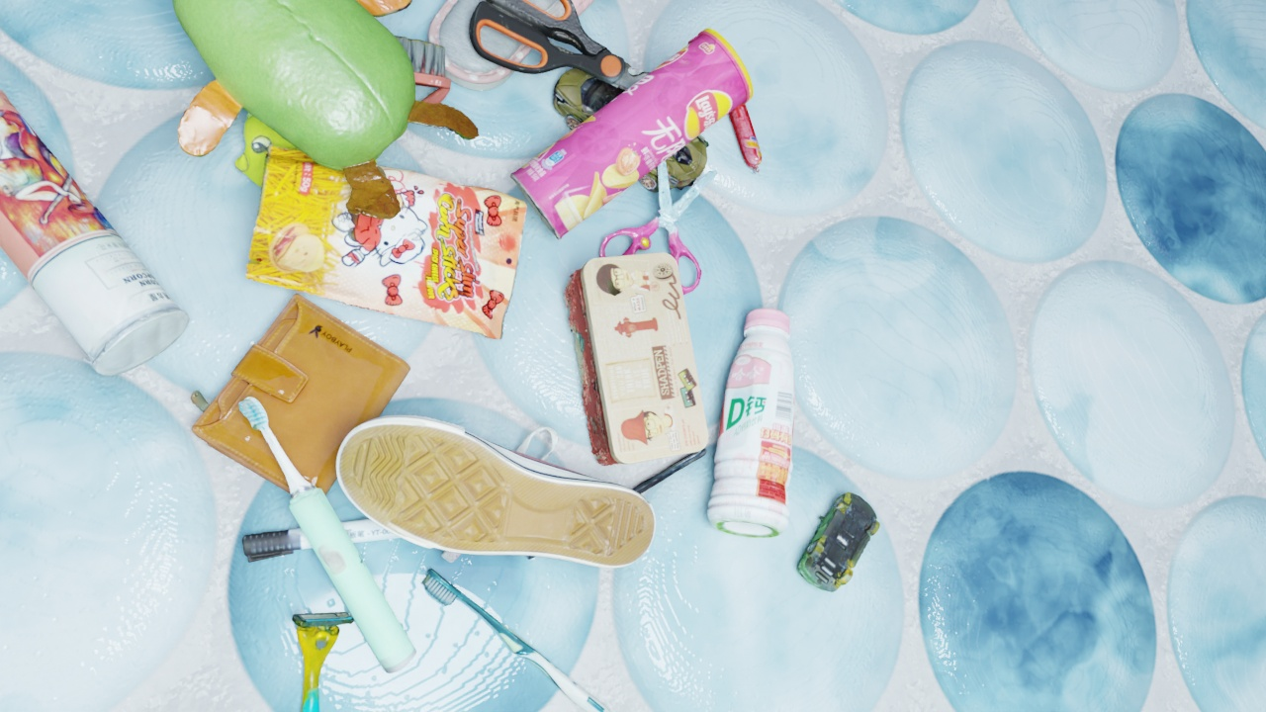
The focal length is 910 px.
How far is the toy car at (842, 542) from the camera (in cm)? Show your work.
Opposite edges: (863, 498), (814, 586)
True size: about 8.7 cm
Size in the image = sqrt((863 - 814)^2 + (586 - 498)^2) = 101 px
Distance from the camera = focal length * true size / size in the image = 910 * 8.7 / 101 = 78.4 cm
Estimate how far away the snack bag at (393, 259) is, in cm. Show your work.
Opposite edges: (259, 206), (517, 266)
True size: about 21.3 cm
Size in the image = sqrt((517 - 259)^2 + (266 - 206)^2) = 265 px
Distance from the camera = focal length * true size / size in the image = 910 * 21.3 / 265 = 73.1 cm
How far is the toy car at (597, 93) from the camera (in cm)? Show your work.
Opposite edges: (553, 89), (701, 175)
True size: about 15.7 cm
Size in the image = sqrt((701 - 553)^2 + (175 - 89)^2) = 171 px
Distance from the camera = focal length * true size / size in the image = 910 * 15.7 / 171 = 83.5 cm
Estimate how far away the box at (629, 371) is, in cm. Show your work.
Opposite edges: (617, 255), (653, 461)
True size: about 17.5 cm
Size in the image = sqrt((653 - 617)^2 + (461 - 255)^2) = 209 px
Distance from the camera = focal length * true size / size in the image = 910 * 17.5 / 209 = 76.2 cm
